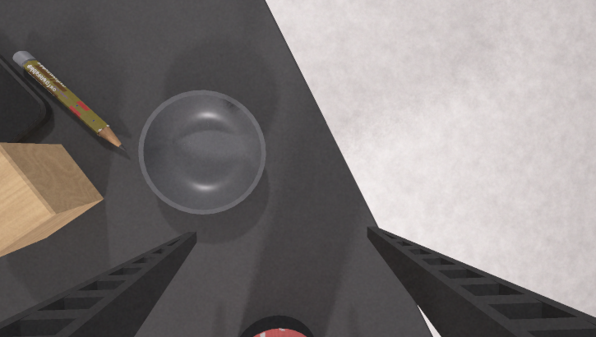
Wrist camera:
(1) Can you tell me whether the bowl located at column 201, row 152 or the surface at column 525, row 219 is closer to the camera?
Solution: The bowl located at column 201, row 152
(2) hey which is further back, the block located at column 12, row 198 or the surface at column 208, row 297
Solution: The surface at column 208, row 297
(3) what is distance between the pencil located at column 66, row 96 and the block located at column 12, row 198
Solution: 7.1 centimetres
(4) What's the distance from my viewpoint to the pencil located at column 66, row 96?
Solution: 16.0 centimetres
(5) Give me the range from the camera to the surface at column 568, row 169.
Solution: 131.2 centimetres
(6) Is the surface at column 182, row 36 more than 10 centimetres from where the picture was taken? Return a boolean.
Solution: True
